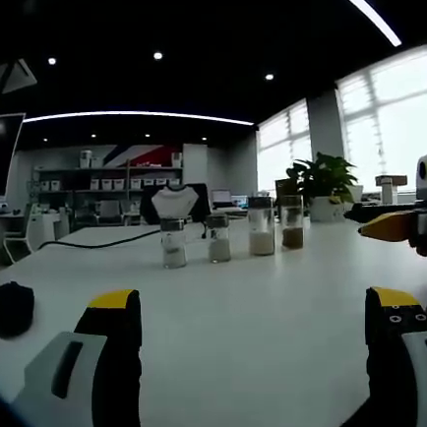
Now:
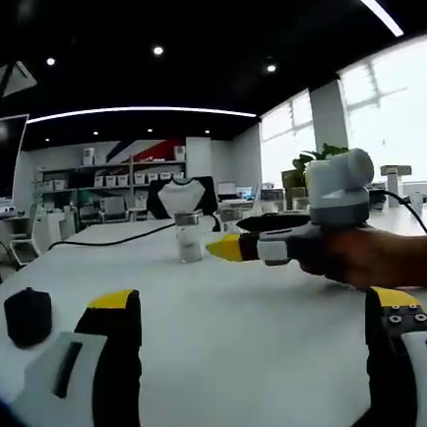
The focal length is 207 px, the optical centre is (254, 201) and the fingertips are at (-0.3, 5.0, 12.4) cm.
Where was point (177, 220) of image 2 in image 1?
[163, 226]
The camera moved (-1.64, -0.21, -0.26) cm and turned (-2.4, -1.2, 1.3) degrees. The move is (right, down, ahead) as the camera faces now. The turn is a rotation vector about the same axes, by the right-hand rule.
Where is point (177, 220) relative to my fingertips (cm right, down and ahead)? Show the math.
Same point in image 1: (163, 226)
Lens distortion: small
With the camera's turn undone = (163, 226) rotated by (2.4, 1.2, -1.3) degrees = (169, 219)
Shift in x = 169 − 177 = -8 px, too small to triangulate
Depth ≈ 34.8 cm
Right of the camera ≈ -13.5 cm
Down from the camera ≈ 3.4 cm
Offset = (right, down, depth) − fingertips = (-13.5, 3.4, 34.8) − (-0.3, 5.0, 12.4) = (-13.2, -1.6, 22.4) cm
Between the fingers? no
